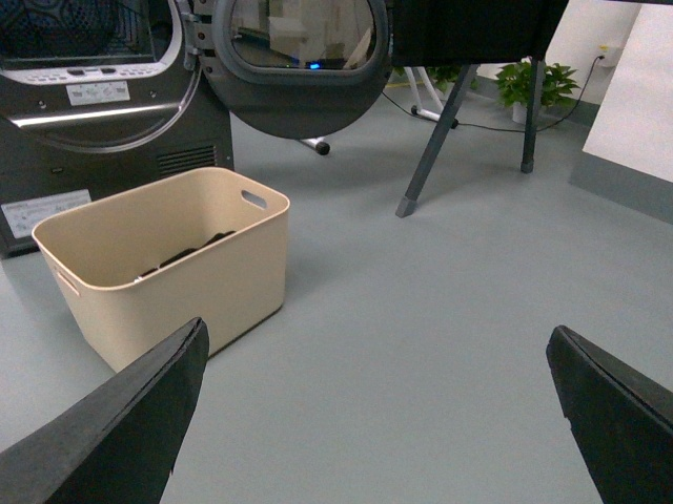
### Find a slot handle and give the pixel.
(253, 198)

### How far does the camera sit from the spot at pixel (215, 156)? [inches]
45.1 inches

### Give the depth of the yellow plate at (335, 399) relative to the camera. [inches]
Yellow plate not found

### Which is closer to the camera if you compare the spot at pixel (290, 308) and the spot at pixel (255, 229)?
The spot at pixel (255, 229)

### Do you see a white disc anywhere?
No

